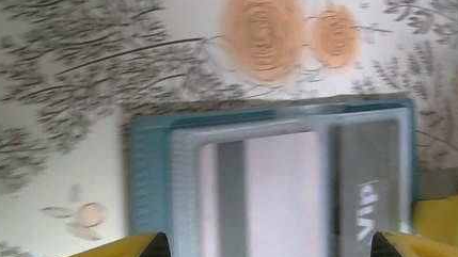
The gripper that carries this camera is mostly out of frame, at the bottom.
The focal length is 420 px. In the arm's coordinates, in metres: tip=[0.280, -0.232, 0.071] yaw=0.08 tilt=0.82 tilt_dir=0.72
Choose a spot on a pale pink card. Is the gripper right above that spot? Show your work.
Pale pink card: at (275, 217)
Spot straight below the gripper: (167, 209)
Offset right in the picture ≈ 0.041 m
Offset up in the picture ≈ -0.009 m
Picture right, in the arm's axes = (cos(yaw), sin(yaw)) = (cos(0.08), sin(0.08)) = (0.997, 0.080)
Picture up, in the arm's axes = (-sin(yaw), cos(yaw)) = (-0.080, 0.997)
Move = offset right × picture right + offset up × picture up = 0.041 × (0.997, 0.080) + (-0.009) × (-0.080, 0.997) = (0.042, -0.006) m
Goal = tip + move = (0.280, -0.232) + (0.042, -0.006) = (0.322, -0.238) m
Length of the move = √(0.042² + (-0.006)²) = 0.042 m
Lined up (within 0.02 m)? 0.042 ≥ 0.02, so no
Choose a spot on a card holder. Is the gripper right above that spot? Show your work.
Card holder: at (146, 183)
Spot straight below the gripper: (167, 209)
Offset right in the picture ≈ -0.004 m
Offset up in the picture ≈ 0.007 m
Picture right, in the arm's axes = (cos(yaw), sin(yaw)) = (cos(0.08), sin(0.08)) = (0.997, 0.080)
Picture up, in the arm's axes = (-sin(yaw), cos(yaw)) = (-0.080, 0.997)
Move = offset right × picture right + offset up × picture up = -0.004 × (0.997, 0.080) + 0.007 × (-0.080, 0.997) = (-0.005, 0.007) m
Goal = tip + move = (0.280, -0.232) + (-0.005, 0.007) = (0.275, -0.225) m
Length of the move = √((-0.005)² + 0.007²) = 0.009 m
Lined up (within 0.02 m)? 0.009 < 0.02, so yes
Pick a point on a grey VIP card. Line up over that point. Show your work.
Grey VIP card: at (365, 196)
Spot straight below the gripper: (167, 209)
Offset right in the picture ≈ 0.096 m
Offset up in the picture ≈ -0.011 m (as if seen from straight overhead; perspective puts the point's pixel above the landing spot)
Picture right, in the arm's axes = (cos(yaw), sin(yaw)) = (cos(0.08), sin(0.08)) = (0.997, 0.080)
Picture up, in the arm's axes = (-sin(yaw), cos(yaw)) = (-0.080, 0.997)
Move = offset right × picture right + offset up × picture up = 0.096 × (0.997, 0.080) + (-0.011) × (-0.080, 0.997) = (0.097, -0.003) m
Goal = tip + move = (0.280, -0.232) + (0.097, -0.003) = (0.377, -0.235) m
Length of the move = √(0.097² + (-0.003)²) = 0.097 m
Lined up before the move (within 0.02 m)? 0.097 ≥ 0.02, so no
